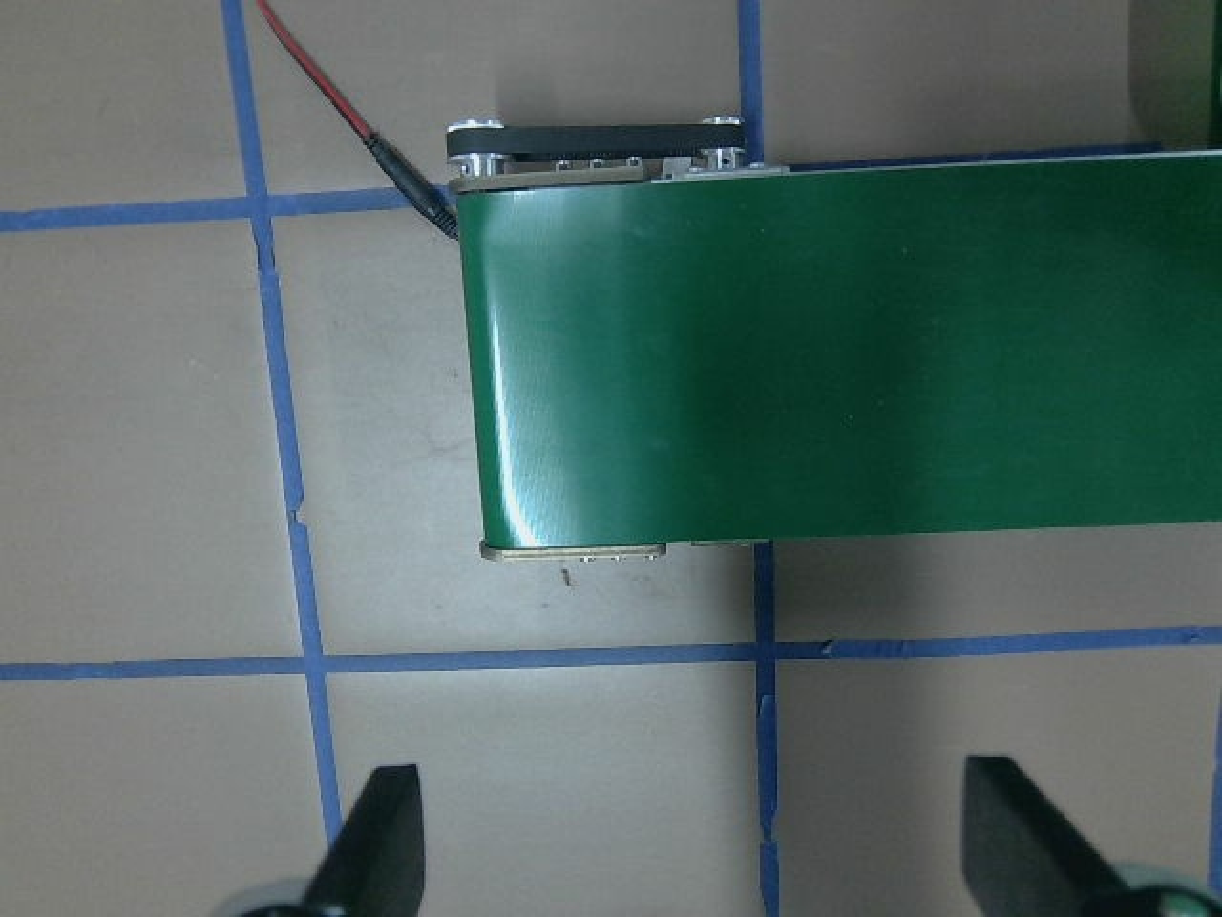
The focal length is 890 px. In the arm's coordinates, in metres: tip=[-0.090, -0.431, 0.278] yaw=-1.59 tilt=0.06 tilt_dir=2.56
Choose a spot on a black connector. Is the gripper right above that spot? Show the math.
Black connector: pixel (417, 190)
Spot straight below the gripper: (666, 511)
Gap right in the picture ≈ -0.115 m
Gap up in the picture ≈ 0.143 m
Picture right, in the arm's axes = (cos(yaw), sin(yaw)) = (cos(-1.59), sin(-1.59)) = (-0.019, -1.000)
Picture up, in the arm's axes = (-sin(yaw), cos(yaw)) = (1.000, -0.019)
Move = gap right · picture right + gap up · picture up = -0.115 · (-0.019, -1.000) + 0.143 · (1.000, -0.019) = (0.145, 0.112) m
Goal = tip + move = (-0.090, -0.431) + (0.145, 0.112) = (0.055, -0.319) m
Distance to move = √(0.145² + 0.112²) = 0.183 m
Lined up (within 0.02 m)? 0.183 ≥ 0.02, so no
